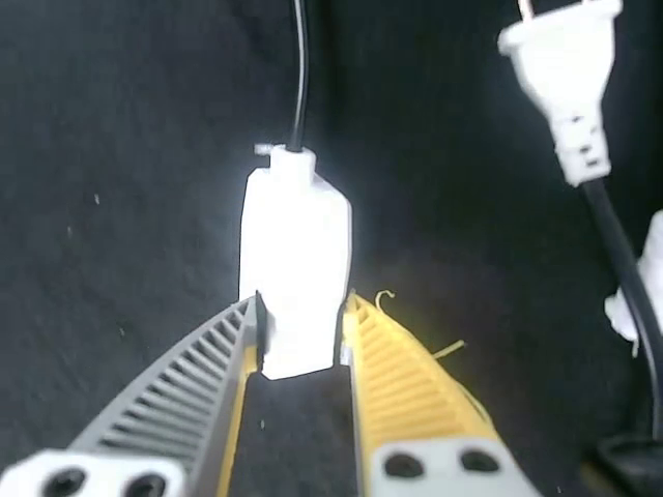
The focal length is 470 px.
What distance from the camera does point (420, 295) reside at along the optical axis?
13.4 centimetres

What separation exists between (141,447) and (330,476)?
101mm

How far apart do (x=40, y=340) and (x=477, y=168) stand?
137 millimetres

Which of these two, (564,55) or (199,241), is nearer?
(564,55)

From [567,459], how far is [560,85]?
0.12 meters

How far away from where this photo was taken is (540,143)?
0.384 feet

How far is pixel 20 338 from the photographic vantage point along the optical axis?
145 mm

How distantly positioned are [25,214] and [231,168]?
0.06 m

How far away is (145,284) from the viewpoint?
0.14 m

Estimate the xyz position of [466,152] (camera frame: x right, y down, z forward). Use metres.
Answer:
(0.037, -0.022, 0.119)

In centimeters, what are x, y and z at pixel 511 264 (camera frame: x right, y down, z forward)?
(5.3, 0.6, 12.9)

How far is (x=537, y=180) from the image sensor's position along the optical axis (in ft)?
0.40

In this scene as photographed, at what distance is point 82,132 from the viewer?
0.395 feet

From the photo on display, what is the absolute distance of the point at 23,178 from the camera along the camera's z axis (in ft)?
0.41

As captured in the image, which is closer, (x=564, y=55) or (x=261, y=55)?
(x=564, y=55)

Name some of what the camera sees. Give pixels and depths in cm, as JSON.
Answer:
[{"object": "white plug", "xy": [295, 229], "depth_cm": 11.1}]

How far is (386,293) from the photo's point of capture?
0.14m
